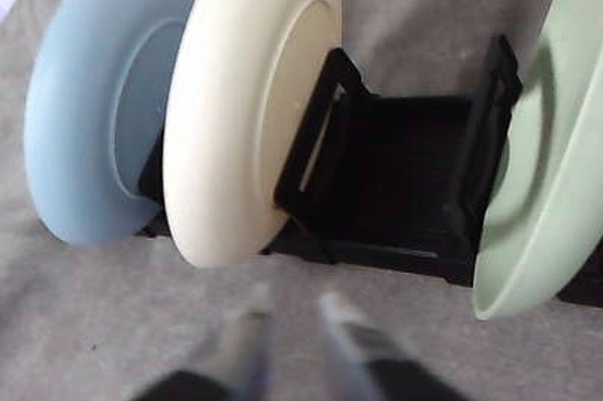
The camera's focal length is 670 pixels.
Still short of the plate near column 264, row 23 after the jaws advance 6 inches straight ahead? Yes
Move the jaws to point at the plate near column 264, row 23: how far each way? Left 0.6 inches; up 1.2 inches
